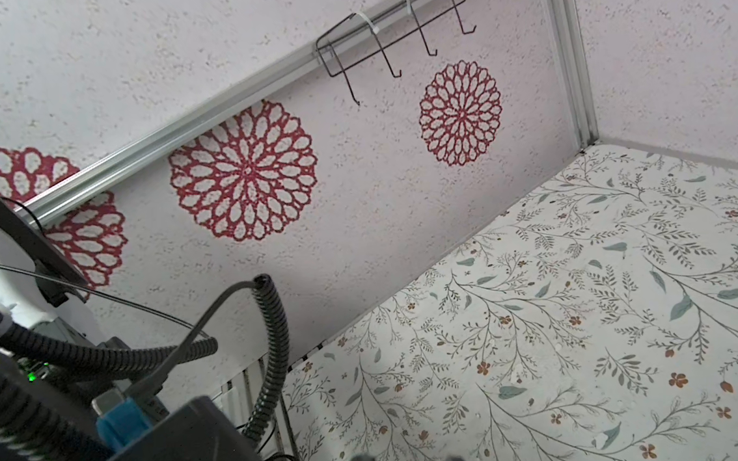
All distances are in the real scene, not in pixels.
distance the point at (x=724, y=147) to the point at (x=47, y=81) - 929 mm
depth at the point at (x=436, y=283) - 701 mm
camera-to-point at (x=374, y=142) distance - 724 mm
